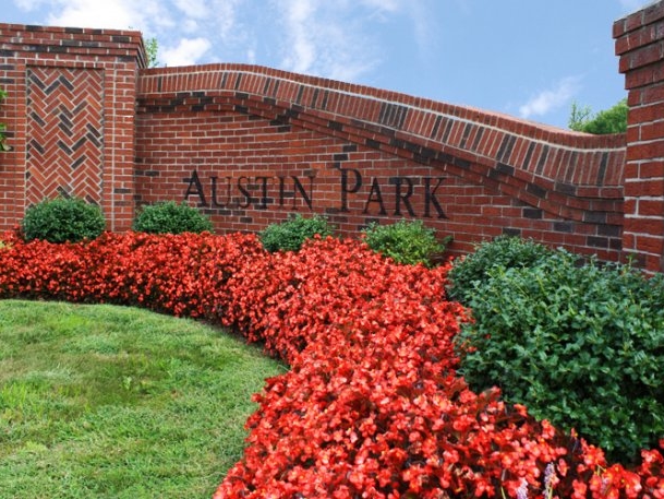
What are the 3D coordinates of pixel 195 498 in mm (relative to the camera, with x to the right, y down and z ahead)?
(-649, 1184, 3093)

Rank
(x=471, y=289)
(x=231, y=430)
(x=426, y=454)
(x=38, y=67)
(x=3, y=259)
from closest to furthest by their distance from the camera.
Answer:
(x=426, y=454) < (x=231, y=430) < (x=471, y=289) < (x=3, y=259) < (x=38, y=67)

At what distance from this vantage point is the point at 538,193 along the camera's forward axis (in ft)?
19.8

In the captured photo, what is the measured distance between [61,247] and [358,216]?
12.6 feet

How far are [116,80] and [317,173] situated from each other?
12.3 ft

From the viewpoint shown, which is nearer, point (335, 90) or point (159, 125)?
point (335, 90)

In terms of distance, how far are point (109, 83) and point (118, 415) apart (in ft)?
23.3

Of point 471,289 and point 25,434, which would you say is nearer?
point 25,434

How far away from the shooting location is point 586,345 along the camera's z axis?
273 centimetres

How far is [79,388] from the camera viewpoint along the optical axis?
14.7ft

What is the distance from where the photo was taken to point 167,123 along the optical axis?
998cm

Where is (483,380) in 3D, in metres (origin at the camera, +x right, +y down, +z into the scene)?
(0.70, 0.61, 3.02)

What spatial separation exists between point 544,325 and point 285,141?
6.38 m

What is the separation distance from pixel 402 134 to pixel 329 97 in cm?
136

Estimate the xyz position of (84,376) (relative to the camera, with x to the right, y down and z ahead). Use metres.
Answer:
(-1.81, 0.92, 4.74)

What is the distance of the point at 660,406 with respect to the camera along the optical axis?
2.61 m

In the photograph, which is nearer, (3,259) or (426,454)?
(426,454)

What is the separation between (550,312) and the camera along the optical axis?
2.91 metres

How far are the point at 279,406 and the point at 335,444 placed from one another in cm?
51

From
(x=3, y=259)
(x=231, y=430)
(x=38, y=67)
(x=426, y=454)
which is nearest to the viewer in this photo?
(x=426, y=454)

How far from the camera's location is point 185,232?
29.0 feet

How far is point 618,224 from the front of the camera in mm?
5248

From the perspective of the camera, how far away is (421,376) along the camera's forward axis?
10.3ft
